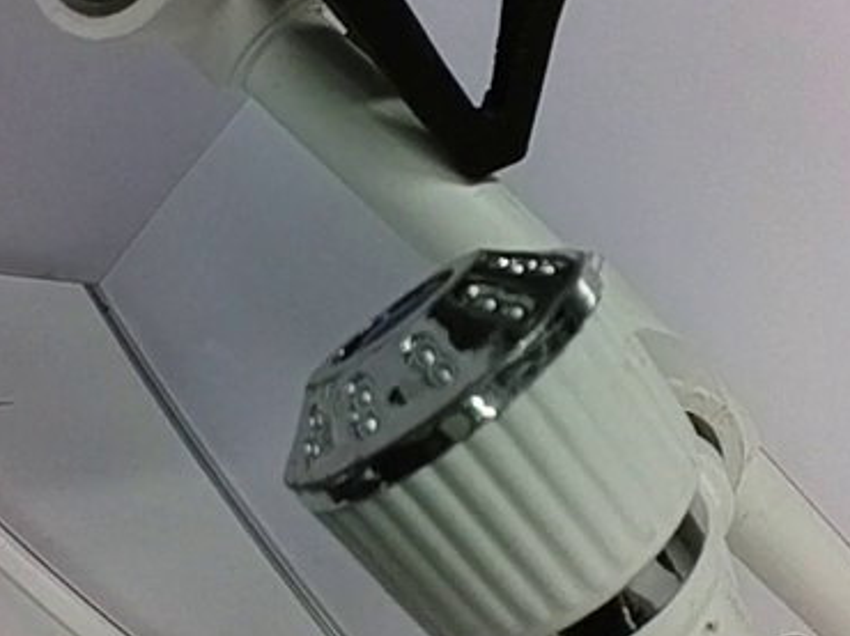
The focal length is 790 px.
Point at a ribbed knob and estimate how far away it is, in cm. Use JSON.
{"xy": [495, 448], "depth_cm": 6.1}
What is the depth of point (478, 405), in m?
0.06
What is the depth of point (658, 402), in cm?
6.9
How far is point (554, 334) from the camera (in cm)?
6.3
